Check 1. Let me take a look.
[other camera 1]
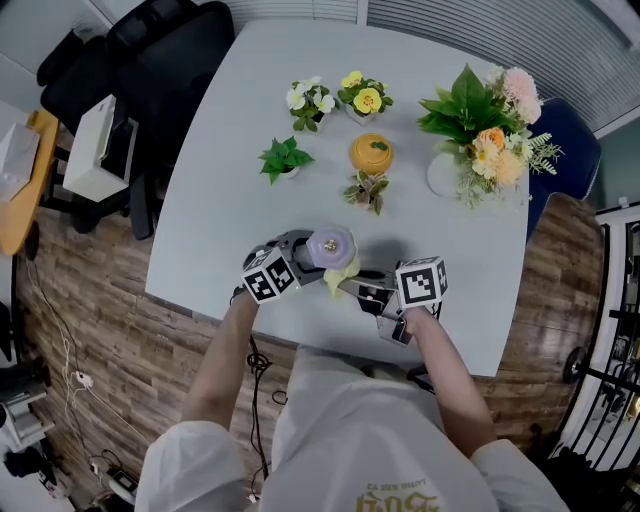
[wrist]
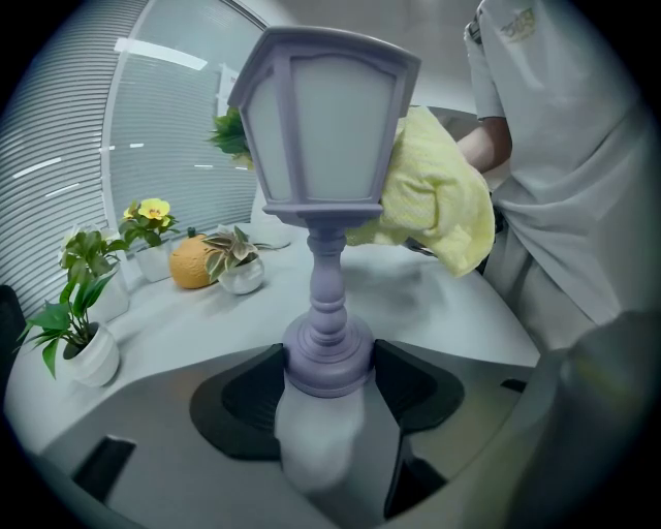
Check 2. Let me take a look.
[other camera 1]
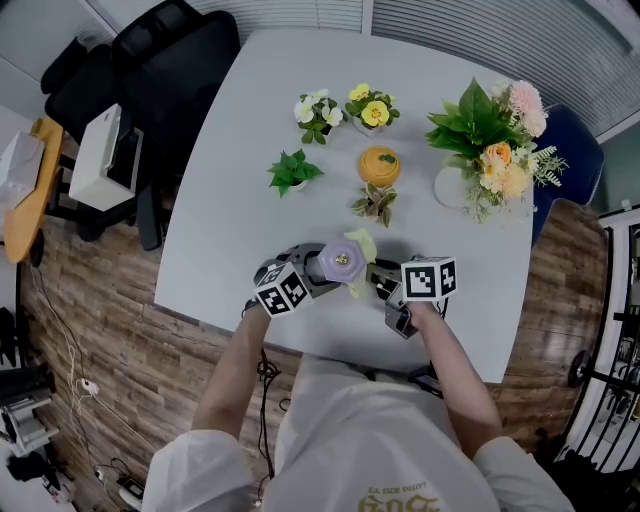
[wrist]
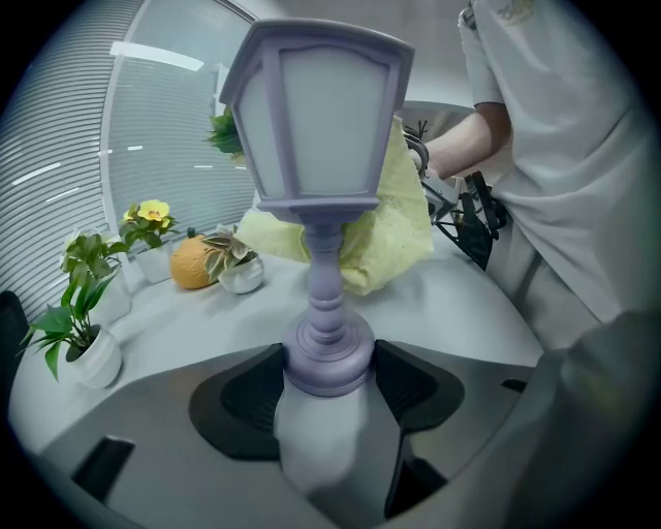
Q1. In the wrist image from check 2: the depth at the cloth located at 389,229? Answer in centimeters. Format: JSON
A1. {"estimate_cm": 10.0}

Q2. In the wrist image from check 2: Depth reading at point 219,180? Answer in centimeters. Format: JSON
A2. {"estimate_cm": 66.9}

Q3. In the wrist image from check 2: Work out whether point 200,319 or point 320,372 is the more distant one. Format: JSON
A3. {"estimate": "point 200,319"}

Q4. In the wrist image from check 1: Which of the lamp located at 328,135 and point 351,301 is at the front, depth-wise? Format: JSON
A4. {"estimate": "lamp located at 328,135"}

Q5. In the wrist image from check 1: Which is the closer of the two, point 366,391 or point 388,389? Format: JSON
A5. {"estimate": "point 388,389"}

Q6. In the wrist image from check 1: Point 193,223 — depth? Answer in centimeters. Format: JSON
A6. {"estimate_cm": 58.9}

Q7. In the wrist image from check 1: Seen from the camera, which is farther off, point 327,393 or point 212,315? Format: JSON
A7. {"estimate": "point 212,315"}

